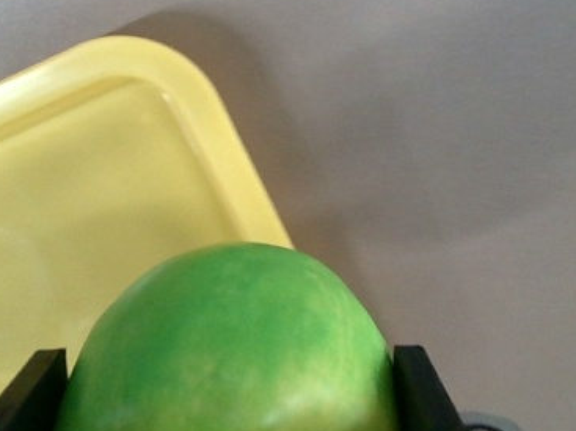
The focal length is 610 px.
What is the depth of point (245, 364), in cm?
12.0
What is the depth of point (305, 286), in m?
0.14
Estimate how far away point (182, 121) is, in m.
0.23
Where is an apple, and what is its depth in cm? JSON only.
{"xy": [229, 386], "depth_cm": 11.7}
